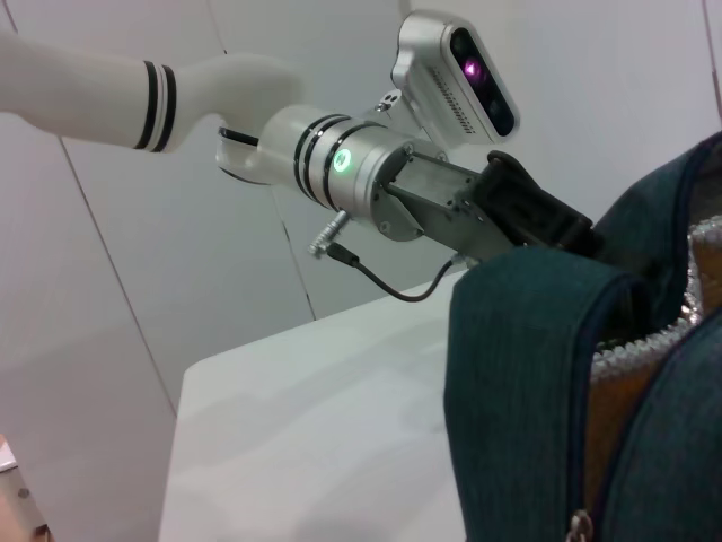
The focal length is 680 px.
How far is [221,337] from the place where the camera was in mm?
1553

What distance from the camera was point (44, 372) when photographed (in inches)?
60.77

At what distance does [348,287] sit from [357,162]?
1.154m

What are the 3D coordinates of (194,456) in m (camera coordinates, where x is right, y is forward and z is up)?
(-0.135, 0.534, -0.142)

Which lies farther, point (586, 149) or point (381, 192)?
point (586, 149)

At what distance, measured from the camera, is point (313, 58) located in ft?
4.555

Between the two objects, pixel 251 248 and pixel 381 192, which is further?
pixel 251 248

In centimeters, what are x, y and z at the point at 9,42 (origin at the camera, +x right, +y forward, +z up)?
(-20.4, 39.2, 13.2)

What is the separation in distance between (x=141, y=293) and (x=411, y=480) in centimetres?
120.7

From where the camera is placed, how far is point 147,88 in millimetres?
437

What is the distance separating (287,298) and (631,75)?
3.132 feet

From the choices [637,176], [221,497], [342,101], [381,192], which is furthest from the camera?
[342,101]

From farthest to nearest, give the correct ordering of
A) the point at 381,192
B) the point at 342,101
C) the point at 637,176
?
the point at 342,101 → the point at 637,176 → the point at 381,192

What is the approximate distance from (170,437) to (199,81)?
132.0cm

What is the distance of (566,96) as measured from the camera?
0.889 meters

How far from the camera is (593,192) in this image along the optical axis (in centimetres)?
90.8

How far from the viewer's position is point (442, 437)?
1.531ft

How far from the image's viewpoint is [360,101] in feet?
4.645

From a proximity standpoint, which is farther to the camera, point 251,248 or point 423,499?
point 251,248

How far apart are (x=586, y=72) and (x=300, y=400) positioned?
1.756 ft

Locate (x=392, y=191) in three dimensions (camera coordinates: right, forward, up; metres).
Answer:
(0.013, 0.373, 0.045)

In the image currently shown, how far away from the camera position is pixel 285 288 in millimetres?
1529

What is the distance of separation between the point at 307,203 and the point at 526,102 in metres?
0.614
